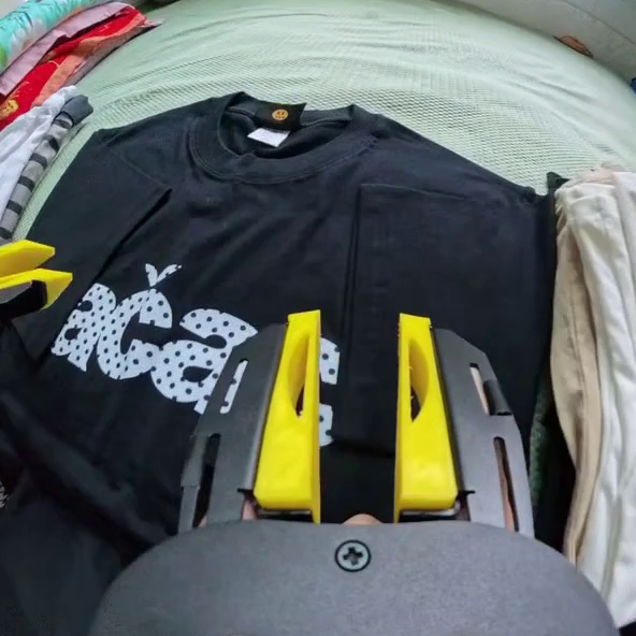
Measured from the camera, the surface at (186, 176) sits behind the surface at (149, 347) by 55 millimetres.
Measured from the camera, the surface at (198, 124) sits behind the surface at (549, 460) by 143 millimetres.
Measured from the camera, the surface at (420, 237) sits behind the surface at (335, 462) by 48 millimetres.
